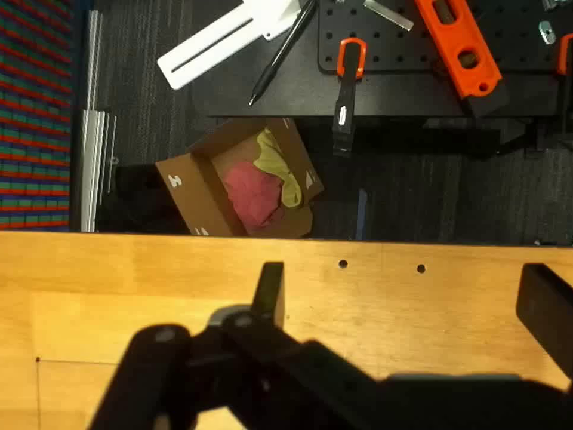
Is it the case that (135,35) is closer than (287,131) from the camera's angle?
No

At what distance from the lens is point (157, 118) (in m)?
1.610

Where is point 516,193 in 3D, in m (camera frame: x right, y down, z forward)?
(0.743, -0.069, 1.362)

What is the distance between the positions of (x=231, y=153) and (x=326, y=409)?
1.450 m

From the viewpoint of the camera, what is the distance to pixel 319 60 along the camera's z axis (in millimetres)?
492

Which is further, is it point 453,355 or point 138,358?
point 453,355

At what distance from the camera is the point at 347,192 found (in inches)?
57.42

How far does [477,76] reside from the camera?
1.415 ft

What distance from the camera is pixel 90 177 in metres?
1.536

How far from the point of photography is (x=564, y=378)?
438mm

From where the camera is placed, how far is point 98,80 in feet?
5.382

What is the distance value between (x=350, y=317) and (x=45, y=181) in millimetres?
1182

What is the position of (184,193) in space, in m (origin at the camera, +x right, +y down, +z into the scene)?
(-0.303, -0.065, 1.344)

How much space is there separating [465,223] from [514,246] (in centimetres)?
100.5

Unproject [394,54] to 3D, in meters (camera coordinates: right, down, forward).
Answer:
(0.118, -0.175, 0.470)

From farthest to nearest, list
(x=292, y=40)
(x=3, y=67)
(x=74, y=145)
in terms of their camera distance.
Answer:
1. (x=74, y=145)
2. (x=3, y=67)
3. (x=292, y=40)

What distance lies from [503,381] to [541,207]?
58.12 inches

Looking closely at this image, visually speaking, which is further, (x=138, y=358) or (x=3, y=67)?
(x=3, y=67)

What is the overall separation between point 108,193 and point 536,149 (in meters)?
1.397

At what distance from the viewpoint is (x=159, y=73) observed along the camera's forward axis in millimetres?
1603

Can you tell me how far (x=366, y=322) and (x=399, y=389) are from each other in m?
0.403

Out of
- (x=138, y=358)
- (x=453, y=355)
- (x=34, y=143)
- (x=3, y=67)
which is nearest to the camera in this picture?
(x=138, y=358)

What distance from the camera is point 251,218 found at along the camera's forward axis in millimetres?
1474
